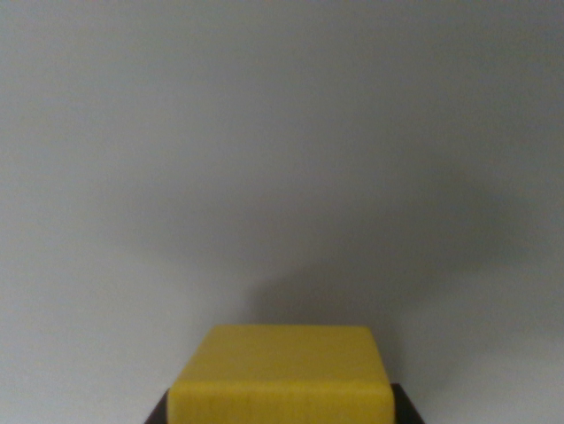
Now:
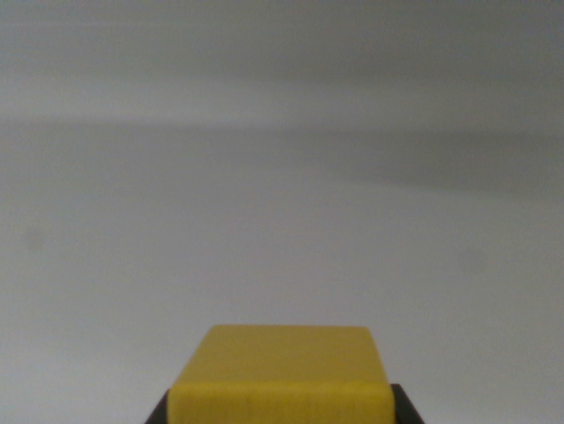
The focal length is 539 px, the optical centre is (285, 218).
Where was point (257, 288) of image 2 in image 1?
[186, 290]
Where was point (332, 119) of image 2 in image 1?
out of view
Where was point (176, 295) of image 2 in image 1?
[38, 304]
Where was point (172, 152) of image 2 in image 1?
[22, 31]
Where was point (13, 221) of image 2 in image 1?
out of view
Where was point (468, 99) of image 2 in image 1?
out of view
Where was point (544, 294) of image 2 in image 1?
out of view
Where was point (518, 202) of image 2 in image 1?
out of view
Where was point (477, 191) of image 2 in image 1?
out of view
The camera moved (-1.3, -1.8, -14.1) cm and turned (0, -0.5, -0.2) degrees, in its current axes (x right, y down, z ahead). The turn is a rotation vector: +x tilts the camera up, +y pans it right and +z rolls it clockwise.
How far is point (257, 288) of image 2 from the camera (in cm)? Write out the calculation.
Same point in image 1: (186, 290)
Lens distortion: small
Corrected for the turn = (186, 290) rotated by (0, 0.5, 0.2) degrees = (191, 290)
Parallax in x = 191 − 257 = -66 px
Pixels from centre = 191 − 285 = -94 px
Depth = (focal length × move right − pixels from centre × move ahead) ÷ parallax = (539 × (-1.3) − (-94) × (-14.1)) ÷ (-66) = (-700.7 − 1325.4) ÷ (-66) = -2026.1 ÷ (-66) = 30.7 cm
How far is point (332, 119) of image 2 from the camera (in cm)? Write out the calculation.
Same point in image 1: out of view, so can't triangulate
Depth by eye ≈ 29.0 cm
